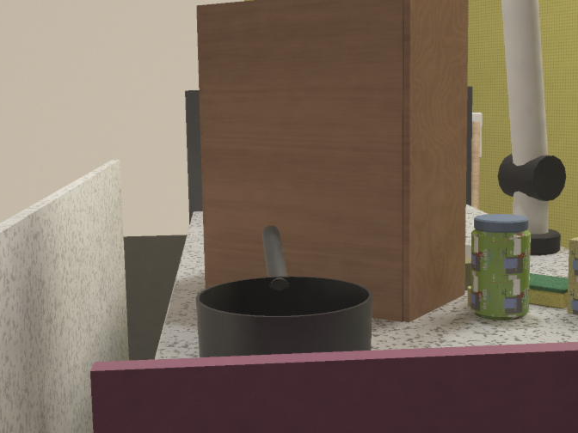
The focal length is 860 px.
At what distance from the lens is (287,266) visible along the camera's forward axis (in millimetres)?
1171

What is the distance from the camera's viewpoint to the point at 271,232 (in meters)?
1.045

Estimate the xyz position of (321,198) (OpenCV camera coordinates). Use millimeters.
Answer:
(42, -23, 1126)

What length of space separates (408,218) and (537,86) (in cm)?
55.0

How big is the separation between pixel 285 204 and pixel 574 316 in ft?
1.323

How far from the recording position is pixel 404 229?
3.495 ft

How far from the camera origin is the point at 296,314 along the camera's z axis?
0.913m

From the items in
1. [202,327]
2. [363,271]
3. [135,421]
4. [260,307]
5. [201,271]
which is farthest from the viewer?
[201,271]

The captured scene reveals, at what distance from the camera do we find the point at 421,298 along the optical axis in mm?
1104

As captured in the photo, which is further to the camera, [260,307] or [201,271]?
[201,271]

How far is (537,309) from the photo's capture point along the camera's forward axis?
1129 millimetres

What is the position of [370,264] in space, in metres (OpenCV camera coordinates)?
(0.104, 0.061, 1.096)

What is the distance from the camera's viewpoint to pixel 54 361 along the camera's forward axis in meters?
1.285

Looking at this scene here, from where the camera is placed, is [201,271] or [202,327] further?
[201,271]

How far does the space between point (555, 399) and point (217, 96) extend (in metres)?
0.730

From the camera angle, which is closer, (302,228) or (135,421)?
(135,421)

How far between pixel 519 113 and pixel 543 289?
0.447m

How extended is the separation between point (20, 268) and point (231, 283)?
344 mm

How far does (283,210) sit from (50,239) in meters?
0.368

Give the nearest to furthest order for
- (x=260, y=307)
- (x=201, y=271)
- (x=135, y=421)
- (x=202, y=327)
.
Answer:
(x=135, y=421), (x=202, y=327), (x=260, y=307), (x=201, y=271)

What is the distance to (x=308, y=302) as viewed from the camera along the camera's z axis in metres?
0.909

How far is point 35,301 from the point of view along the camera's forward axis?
117.0 cm

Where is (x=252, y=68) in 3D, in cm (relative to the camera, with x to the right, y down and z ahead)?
(-5.0, -20.1, 116.3)
